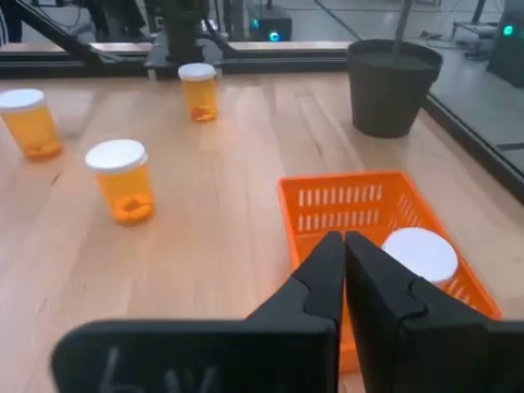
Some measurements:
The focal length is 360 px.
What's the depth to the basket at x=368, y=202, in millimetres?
318 millimetres
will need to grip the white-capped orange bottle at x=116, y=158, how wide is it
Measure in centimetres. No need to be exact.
4 centimetres
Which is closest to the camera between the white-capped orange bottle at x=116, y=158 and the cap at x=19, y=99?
The white-capped orange bottle
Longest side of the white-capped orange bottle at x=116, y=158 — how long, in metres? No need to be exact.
0.07 metres
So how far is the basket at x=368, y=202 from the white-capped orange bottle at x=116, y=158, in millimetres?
217 millimetres
